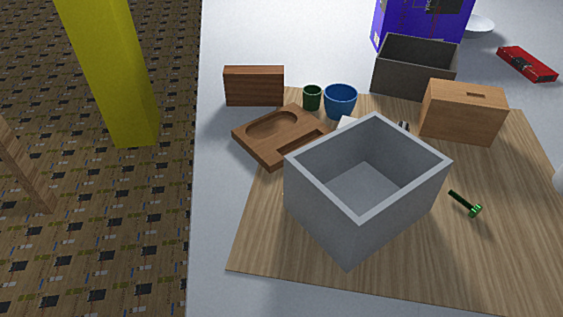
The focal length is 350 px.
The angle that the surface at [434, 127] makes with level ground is 90 deg.
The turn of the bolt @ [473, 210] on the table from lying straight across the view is 57 deg.
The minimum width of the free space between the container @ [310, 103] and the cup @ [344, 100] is 6 mm.
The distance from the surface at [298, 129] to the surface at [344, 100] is 112 mm.
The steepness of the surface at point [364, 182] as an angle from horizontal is 0 deg.
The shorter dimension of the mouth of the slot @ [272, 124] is 42 mm.
